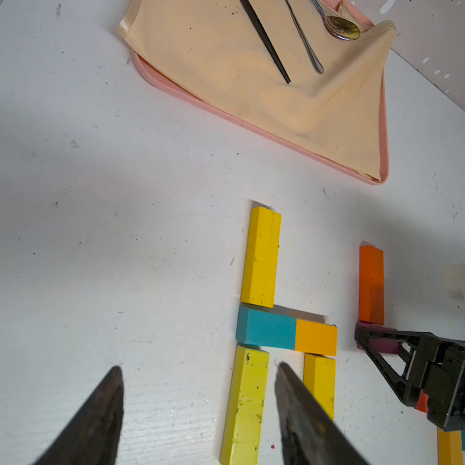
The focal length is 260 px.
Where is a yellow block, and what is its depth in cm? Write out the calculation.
Position in the image: (241, 440)
Edges: (227, 404), (263, 409)
Span in the image = √((263 - 227)² + (409 - 404)²) = 36 px
True span ≈ 3.2 cm
Depth = focal length × true span / span in the image = 260 × 3.2 / 36 = 23.1 cm
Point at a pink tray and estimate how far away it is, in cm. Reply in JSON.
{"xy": [153, 76], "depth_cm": 23.5}
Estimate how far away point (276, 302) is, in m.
0.271
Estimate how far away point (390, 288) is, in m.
0.362
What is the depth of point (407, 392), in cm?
23.4
